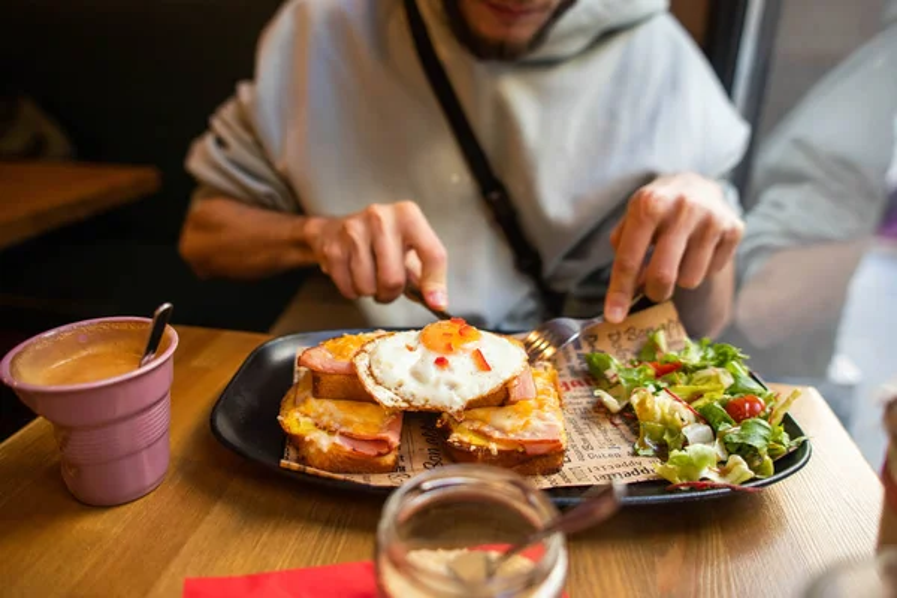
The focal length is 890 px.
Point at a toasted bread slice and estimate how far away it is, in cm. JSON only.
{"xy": [513, 431], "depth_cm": 47.7}
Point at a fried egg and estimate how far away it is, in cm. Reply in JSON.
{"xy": [438, 367], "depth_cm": 48.4}
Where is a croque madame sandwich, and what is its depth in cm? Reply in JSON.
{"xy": [431, 381], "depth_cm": 48.0}
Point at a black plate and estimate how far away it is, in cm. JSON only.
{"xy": [265, 434], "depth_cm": 49.3}
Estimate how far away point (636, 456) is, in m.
0.486
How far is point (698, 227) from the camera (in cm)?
60.1
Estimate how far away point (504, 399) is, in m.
0.493
